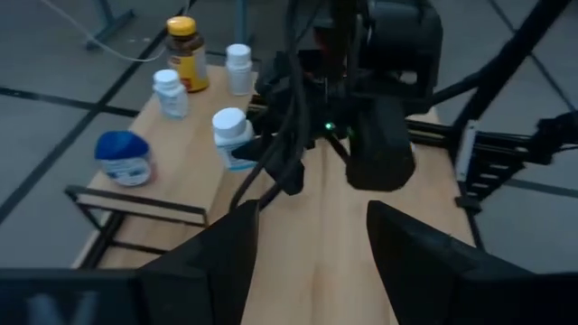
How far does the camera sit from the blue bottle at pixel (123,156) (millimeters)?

Roughly 401 millimeters.

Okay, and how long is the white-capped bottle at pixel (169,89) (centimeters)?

I'd guess 9 centimeters.

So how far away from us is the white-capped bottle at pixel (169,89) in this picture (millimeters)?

510 millimeters or so.

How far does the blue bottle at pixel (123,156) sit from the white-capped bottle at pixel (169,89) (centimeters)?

Close to 16 centimeters.

